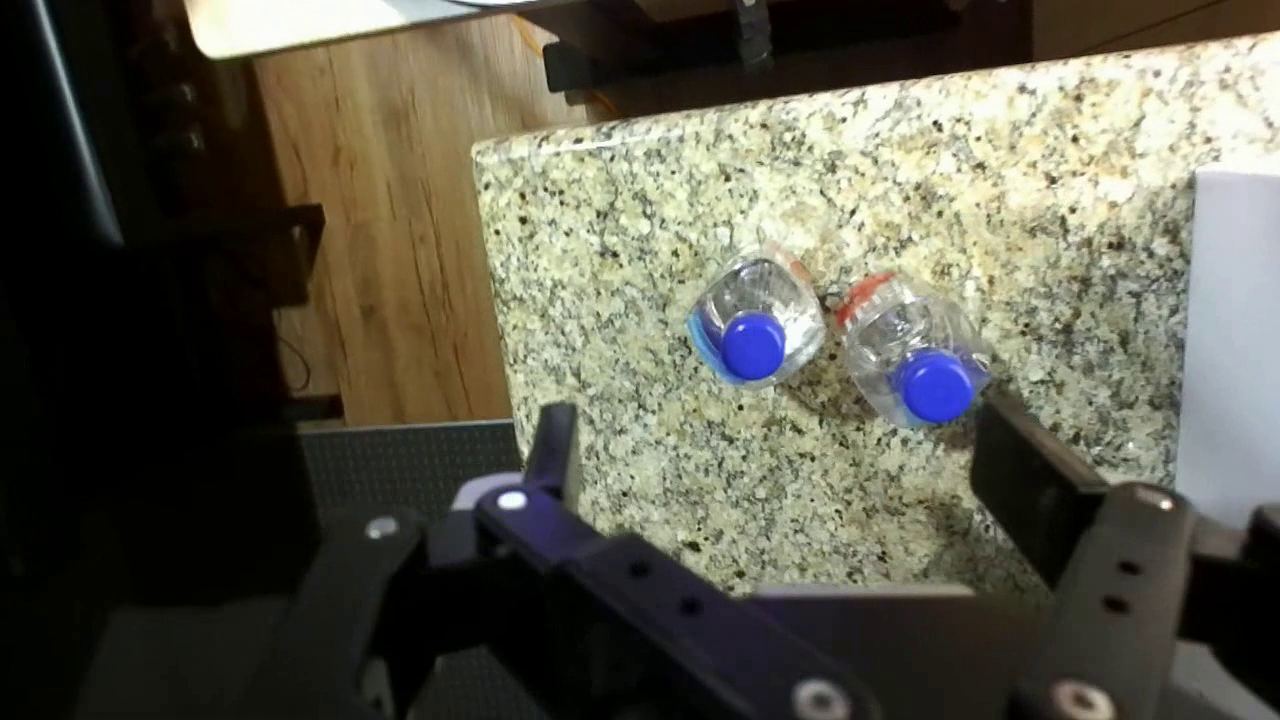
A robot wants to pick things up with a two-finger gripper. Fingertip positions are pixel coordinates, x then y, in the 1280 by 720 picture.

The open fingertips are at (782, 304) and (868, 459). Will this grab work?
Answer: No

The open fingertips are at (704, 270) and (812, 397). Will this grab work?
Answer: Yes

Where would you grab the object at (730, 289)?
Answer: [[708, 260], [799, 415]]

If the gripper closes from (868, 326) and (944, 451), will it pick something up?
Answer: Yes

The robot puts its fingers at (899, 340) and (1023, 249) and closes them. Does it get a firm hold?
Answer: No

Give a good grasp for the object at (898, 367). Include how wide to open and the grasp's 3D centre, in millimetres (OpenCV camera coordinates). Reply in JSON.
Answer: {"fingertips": [[870, 422], [986, 332]], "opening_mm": 68, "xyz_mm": [136, 8, 354]}

